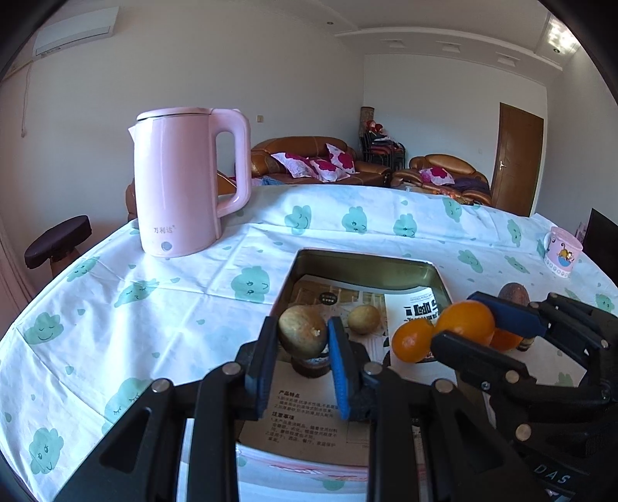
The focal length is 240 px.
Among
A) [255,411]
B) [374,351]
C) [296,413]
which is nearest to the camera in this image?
[255,411]

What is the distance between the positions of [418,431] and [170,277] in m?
0.299

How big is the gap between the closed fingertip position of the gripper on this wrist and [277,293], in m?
0.125

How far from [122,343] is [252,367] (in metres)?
0.189

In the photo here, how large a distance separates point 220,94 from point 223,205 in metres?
2.312

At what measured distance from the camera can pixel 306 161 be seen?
2273mm

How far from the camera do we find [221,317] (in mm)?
218

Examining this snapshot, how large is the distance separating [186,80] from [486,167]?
4383 mm

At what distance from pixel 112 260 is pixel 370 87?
4913mm

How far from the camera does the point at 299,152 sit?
256.0 cm

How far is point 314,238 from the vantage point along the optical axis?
370 millimetres

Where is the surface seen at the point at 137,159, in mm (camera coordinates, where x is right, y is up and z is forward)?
(-232, 148, 249)

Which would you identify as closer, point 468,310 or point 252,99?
point 468,310

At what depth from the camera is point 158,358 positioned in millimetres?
168

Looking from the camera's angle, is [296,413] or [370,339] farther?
[370,339]

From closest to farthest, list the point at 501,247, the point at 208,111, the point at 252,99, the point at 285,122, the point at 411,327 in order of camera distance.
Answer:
the point at 411,327 → the point at 208,111 → the point at 501,247 → the point at 252,99 → the point at 285,122

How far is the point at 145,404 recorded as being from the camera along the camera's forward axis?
0.053 metres

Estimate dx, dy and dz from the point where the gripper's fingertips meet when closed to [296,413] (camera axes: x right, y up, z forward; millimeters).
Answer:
(-4, -67, 8)

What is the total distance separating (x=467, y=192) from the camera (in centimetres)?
255.3

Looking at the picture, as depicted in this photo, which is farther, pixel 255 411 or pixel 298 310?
pixel 298 310

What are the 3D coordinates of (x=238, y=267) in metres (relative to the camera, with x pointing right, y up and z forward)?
(-0.080, -0.004, 0.292)

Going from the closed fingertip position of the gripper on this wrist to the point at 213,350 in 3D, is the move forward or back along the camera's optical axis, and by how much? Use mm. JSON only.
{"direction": "forward", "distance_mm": 52}

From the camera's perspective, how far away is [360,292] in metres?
0.254

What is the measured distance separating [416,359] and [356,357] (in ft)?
0.352

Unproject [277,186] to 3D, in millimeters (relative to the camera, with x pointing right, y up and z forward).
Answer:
(-48, 147, 426)

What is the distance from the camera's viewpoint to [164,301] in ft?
0.759

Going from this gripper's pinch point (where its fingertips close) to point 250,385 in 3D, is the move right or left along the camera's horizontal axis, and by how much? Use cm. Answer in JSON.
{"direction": "left", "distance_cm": 1.8}
